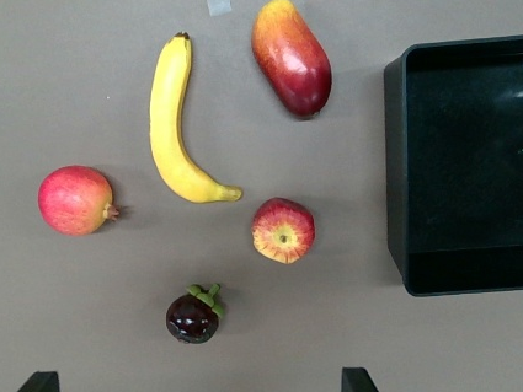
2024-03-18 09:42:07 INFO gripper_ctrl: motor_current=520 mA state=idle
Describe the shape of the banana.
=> Long and slightly curved
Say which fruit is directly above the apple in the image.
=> The red and yellow mango-like fruit is directly above the apple.
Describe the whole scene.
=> Five pieces of fruit are spread out on a plain grey surface, including a yellow banana, a red apple and a dark fruit with green leaves at its top. A black bin is partly in view on the right. Two dark gripper tips show at the bottom edge.
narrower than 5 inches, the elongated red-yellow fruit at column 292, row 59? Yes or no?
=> yes
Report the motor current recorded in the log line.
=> 520 mA
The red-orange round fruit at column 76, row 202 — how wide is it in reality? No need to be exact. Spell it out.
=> three inches
